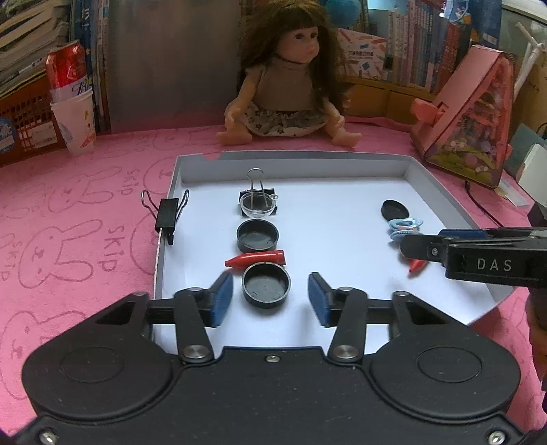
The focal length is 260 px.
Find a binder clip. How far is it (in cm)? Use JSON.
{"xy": [255, 192], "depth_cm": 23.8}
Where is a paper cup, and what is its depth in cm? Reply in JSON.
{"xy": [74, 103], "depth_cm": 26.1}
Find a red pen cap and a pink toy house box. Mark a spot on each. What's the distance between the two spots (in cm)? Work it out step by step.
Red pen cap: at (256, 260), depth ≈ 18.7 cm
Pink toy house box: at (472, 116), depth ≈ 30.7 cm
Gap across the image ≈ 40.1 cm
Depth gap = 30.7 - 18.7 = 12.0 cm
Straight-line distance = √(gap across the image² + depth gap²) = √(40.1² + 12.0²) = 41.9 cm
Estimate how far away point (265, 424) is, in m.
0.038
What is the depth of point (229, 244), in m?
0.208
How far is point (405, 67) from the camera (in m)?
0.449
